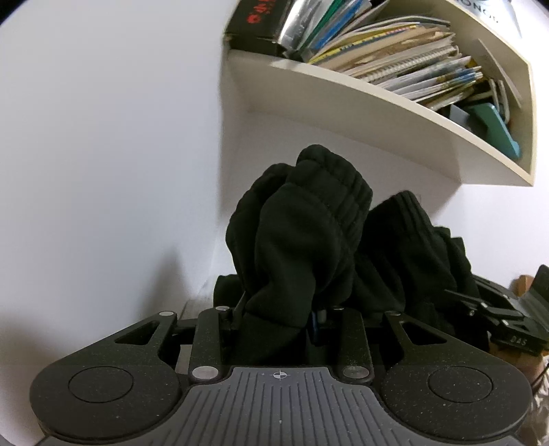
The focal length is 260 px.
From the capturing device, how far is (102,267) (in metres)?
0.153

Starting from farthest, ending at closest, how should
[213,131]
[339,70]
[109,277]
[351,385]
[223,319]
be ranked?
[213,131] → [339,70] → [109,277] → [223,319] → [351,385]

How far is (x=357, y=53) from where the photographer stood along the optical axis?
268 millimetres

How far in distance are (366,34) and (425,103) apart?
142 mm

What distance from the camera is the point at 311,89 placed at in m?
0.307

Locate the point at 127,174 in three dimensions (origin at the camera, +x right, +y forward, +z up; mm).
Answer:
(-114, 161, 43)

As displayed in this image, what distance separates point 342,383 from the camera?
5.4cm

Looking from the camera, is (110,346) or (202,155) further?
(202,155)

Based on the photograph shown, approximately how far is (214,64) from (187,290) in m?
0.340

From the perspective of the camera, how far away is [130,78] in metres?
0.121

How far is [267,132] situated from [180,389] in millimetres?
514

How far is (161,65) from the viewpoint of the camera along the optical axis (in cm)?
14.6

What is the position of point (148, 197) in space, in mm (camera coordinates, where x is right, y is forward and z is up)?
(-117, 200, 30)

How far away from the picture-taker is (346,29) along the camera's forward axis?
254 millimetres

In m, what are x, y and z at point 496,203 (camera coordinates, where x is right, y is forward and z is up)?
(0.640, 0.563, 0.084)

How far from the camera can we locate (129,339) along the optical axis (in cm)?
7.1

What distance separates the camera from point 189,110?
0.222 meters

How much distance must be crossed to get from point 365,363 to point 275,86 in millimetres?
359

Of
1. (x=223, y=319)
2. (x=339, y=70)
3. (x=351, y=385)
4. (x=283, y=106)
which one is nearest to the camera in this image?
(x=351, y=385)

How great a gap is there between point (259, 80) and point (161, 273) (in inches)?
11.15

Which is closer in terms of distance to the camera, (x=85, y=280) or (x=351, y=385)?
(x=351, y=385)

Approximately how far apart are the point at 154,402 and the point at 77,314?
0.138m

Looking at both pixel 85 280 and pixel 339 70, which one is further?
pixel 339 70
